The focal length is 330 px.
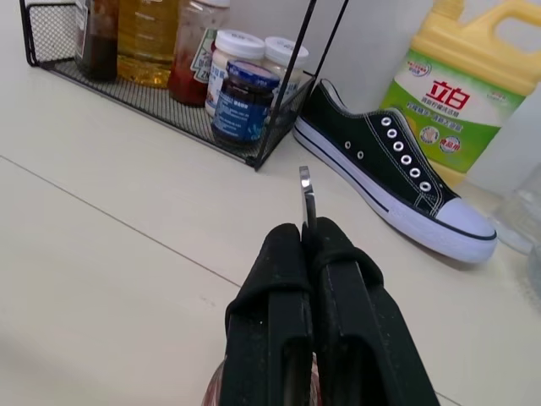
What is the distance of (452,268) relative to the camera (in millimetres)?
330

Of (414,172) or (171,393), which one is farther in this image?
(414,172)

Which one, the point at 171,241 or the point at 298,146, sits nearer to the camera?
the point at 171,241

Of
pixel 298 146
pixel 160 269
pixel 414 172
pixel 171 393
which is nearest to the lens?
pixel 171 393

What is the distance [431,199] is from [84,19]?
0.406m

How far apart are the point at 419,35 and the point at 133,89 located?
1.112 ft

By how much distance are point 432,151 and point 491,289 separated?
0.174 meters

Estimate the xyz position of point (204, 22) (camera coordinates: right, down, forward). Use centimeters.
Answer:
(-7.1, -19.8, 36.0)

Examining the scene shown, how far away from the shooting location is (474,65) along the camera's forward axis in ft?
1.164

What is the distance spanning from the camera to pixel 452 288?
1.004ft

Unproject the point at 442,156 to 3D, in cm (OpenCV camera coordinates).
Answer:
(21.5, -5.9, 41.5)

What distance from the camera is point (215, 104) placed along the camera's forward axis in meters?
0.390

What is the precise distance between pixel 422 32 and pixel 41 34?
42.3 centimetres

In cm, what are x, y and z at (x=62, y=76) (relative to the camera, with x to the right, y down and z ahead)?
(-23.5, -14.5, 37.5)

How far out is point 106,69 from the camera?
38.7 centimetres

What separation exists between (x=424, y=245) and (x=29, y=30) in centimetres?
47.8

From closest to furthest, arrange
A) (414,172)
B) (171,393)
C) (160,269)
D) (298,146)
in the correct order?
(171,393), (160,269), (414,172), (298,146)

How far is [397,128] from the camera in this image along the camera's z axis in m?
0.363

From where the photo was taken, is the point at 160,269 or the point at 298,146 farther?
the point at 298,146

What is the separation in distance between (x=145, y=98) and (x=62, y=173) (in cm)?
16.9

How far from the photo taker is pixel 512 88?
356 millimetres

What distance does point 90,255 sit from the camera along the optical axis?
21.8 cm

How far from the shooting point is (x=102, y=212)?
247 millimetres
